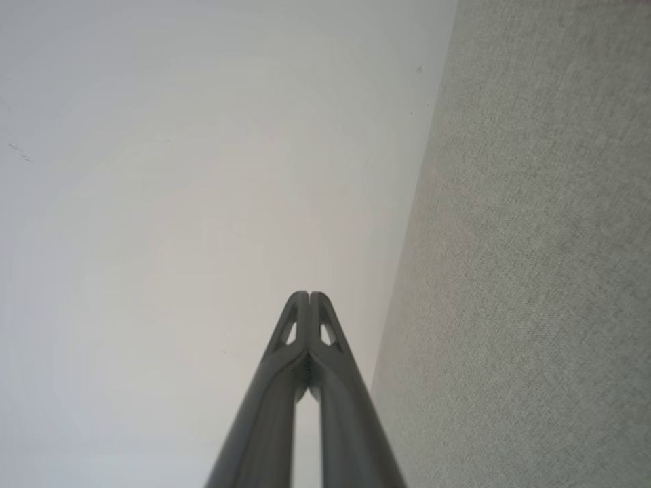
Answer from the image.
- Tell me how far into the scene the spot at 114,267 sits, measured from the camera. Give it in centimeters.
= 54.4
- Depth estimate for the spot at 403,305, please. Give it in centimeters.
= 39.8
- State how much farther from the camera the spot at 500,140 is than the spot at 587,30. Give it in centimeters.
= 6.4
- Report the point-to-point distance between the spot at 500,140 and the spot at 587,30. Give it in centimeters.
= 7.1
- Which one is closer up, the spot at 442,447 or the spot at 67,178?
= spot at 442,447
